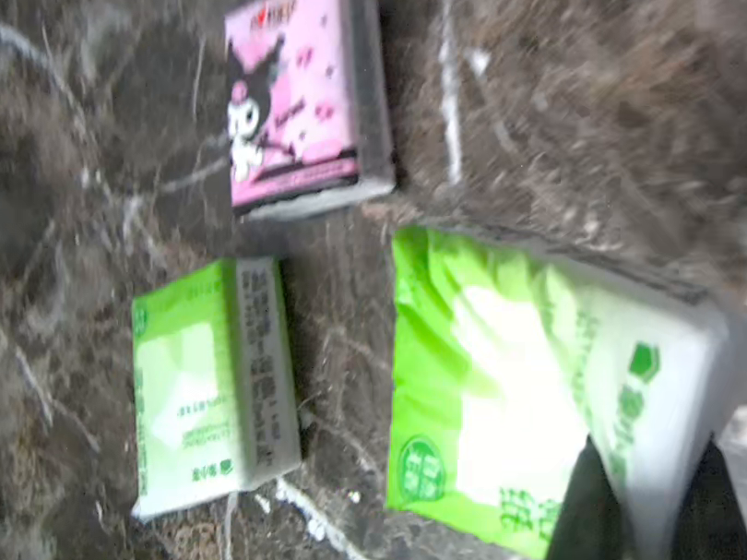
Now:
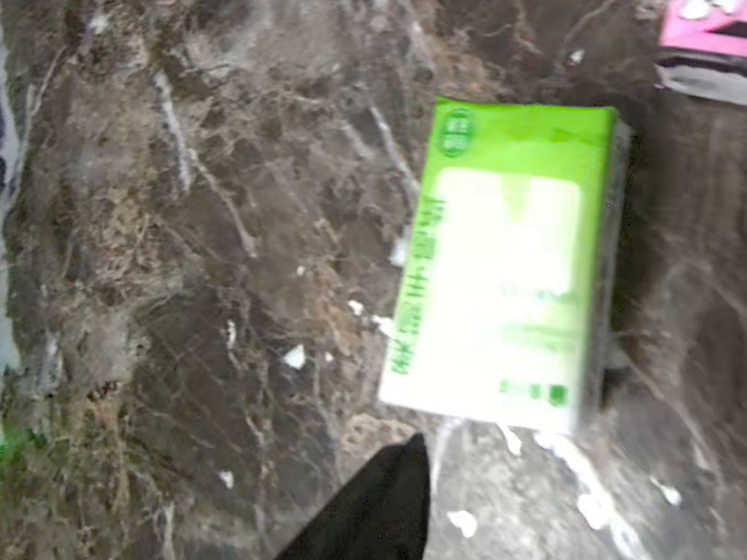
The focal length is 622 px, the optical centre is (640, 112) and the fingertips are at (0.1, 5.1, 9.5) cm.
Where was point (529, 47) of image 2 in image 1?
[215, 223]
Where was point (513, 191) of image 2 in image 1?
[172, 344]
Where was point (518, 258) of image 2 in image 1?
[184, 388]
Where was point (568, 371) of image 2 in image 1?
[230, 448]
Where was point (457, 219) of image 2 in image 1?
[149, 377]
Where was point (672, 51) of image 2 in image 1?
[239, 206]
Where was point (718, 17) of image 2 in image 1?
[253, 171]
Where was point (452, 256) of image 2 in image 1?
[151, 404]
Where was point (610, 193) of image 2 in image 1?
[250, 313]
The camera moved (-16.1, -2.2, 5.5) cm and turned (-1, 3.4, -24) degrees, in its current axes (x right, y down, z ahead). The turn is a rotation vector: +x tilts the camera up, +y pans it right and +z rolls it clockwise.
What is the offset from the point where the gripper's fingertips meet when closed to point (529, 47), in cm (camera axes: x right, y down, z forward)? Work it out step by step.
Match in image 1: (215, 223)
Lens distortion: small
Corrected for the turn = (215, 223) rotated by (1, -3.4, 24) degrees = (153, 19)
Parallax in x = 153 − 529 = -376 px
Pixels from centre = 153 − 640 = -487 px
Depth = (focal length × move right − pixels from centre × move ahead) / parallax = (622 × (-16.1) − (-487) × 5.5) / (-376) = (-10014.2 − (-2678.5)) / (-376) = -7335.7 / (-376) = 19.5 cm
Right of the camera = (x − centre x) × depth / focal length = (529 − 640) × 19.5 / 622 = -3.5 cm
Down from the camera = (y − centre y) × depth / focal length = (47 − 112) × 19.5 / 622 = -2.0 cm
Offset = (right, down, depth) − fingertips = (-3.5, -2.0, 19.5) − (0.1, 5.1, 9.5) = (-3.6, -7.1, 10.0) cm
Between the fingers? no
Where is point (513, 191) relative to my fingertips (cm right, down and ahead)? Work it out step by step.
Match in image 1: (172, 344)
Lens distortion: small
Corrected for the turn = (172, 344) rotated by (1, -3.4, 24) degrees = (58, 116)
Parallax in x = 58 − 513 = -455 px
Pixels from centre = 58 − 640 = -582 px
Depth = (focal length × move right − pixels from centre × move ahead) / parallax = (622 × (-16.1) − (-582) × 5.5) / (-455) = (-10014.2 − (-3201)) / (-455) = -6813.2 / (-455) = 15.0 cm
Right of the camera = (x − centre x) × depth / focal length = (513 − 640) × 15.0 / 622 = -3.1 cm
Down from the camera = (y − centre y) × depth / focal length = (191 − 112) × 15.0 / 622 = 1.9 cm
Offset = (right, down, depth) − fingertips = (-3.1, 1.9, 15.0) − (0.1, 5.1, 9.5) = (-3.2, -3.2, 5.5) cm
Between the fingers? no
